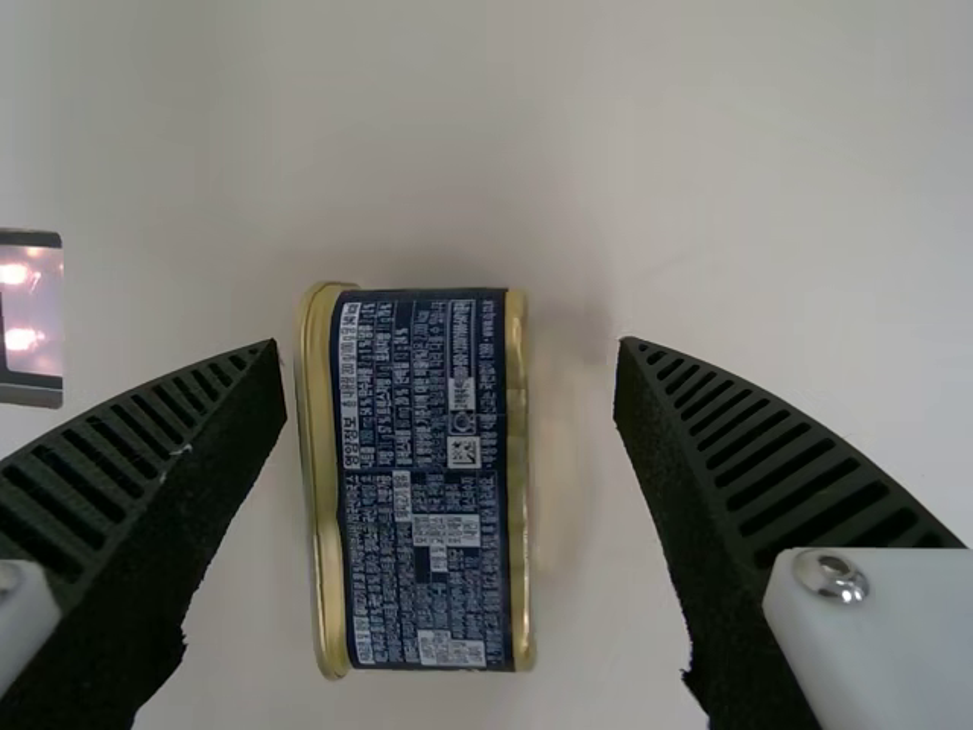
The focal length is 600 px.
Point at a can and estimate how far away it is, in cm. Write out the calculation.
Location: (411, 376)
Opposite edges: (304, 481), (526, 476)
Span in pixels = √((526 − 304)² + (481 − 476)²) = 222 px
True span ≈ 5.3 cm
Distance = focal length × true span ÷ span in pixels = 600 × 5.3 ÷ 222 = 14.3 cm
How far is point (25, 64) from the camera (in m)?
0.207
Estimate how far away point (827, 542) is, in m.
0.078
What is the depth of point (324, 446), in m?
0.140
